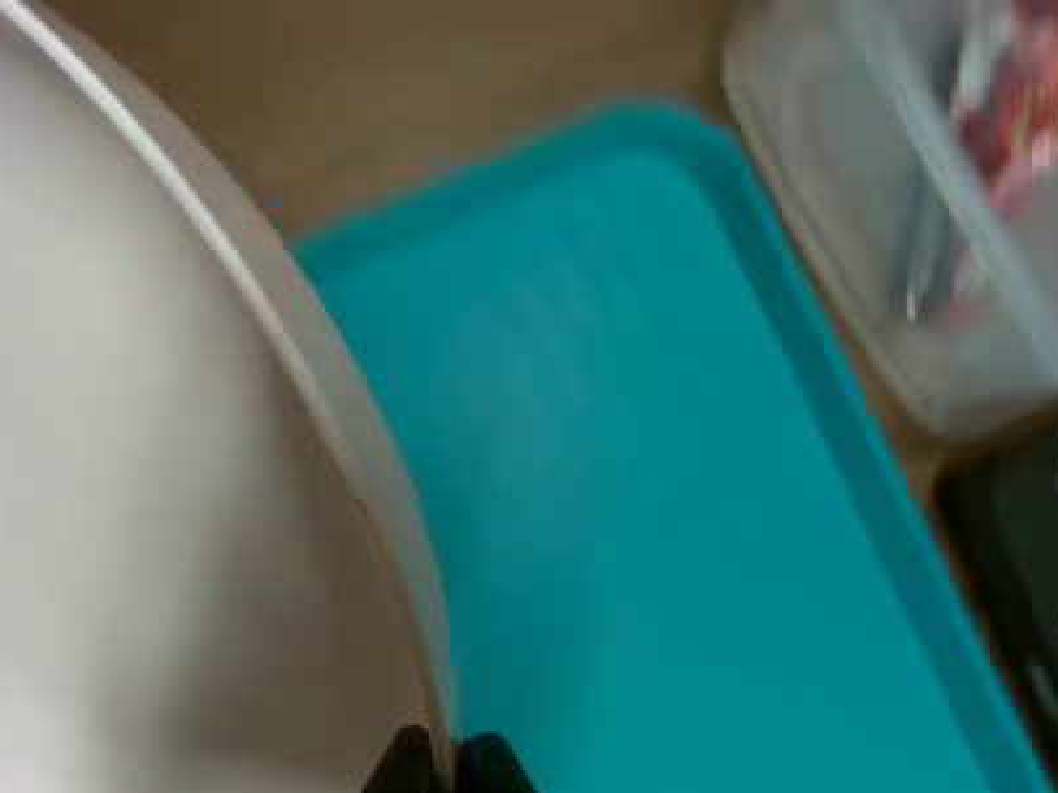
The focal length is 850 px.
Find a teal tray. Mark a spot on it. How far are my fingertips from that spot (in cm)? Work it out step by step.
Where the fingertips would meet: at (443, 768), depth: about 9.5 cm
Teal tray: at (723, 666), depth: about 33.3 cm
Forward = object depth - fingertip depth = 33.3 - 9.5 = 23.8 cm
Right of the fingertips: about 10.8 cm
Down from the fingertips: about 4.4 cm
Distance = sqrt(forward^2 + right^2 + down^2) = sqrt(23.8^2 + 10.8^2 + 4.4^2) = 26.5 cm
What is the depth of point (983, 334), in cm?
33.3
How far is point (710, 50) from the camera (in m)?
0.349
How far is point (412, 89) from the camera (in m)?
0.348
